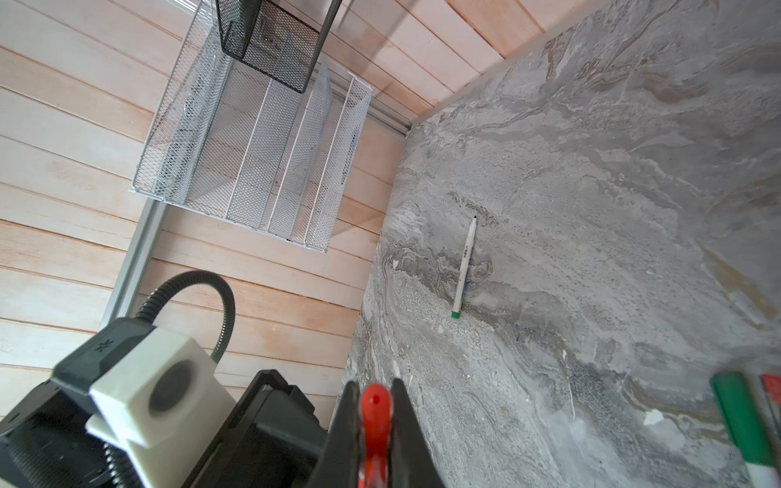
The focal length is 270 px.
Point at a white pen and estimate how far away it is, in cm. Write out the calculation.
Pixel: (465, 266)
Endpoints: (454, 318), (474, 216)
Apparent size = sqrt((474 - 454)^2 + (318 - 216)^2) = 104 px
True size ≈ 13.2 cm
Depth = focal length * true size / apparent size = 270 * 13.2 / 104 = 34.3 cm
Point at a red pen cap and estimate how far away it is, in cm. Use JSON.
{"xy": [375, 408], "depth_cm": 7.5}
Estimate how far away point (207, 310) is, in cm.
55.0
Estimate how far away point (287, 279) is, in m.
0.612
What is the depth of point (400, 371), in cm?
43.0
